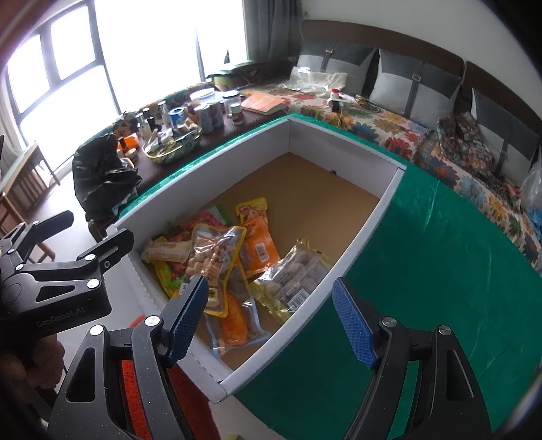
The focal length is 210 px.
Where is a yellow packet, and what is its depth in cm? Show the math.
Position in the image: (249, 210)
Edge pixels: (236, 212), (266, 210)
Size in pixels = sqrt((266 - 236)^2 + (212 - 210)^2) = 30 px
Physical size: about 6.0 cm
Depth = focal length * physical size / size in pixels = 210 * 6.0 / 30 = 42.0 cm
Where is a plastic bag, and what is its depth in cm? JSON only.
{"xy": [283, 287], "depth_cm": 25.9}
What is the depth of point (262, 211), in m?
0.396
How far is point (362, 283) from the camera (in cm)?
30.5
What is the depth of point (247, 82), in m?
1.289
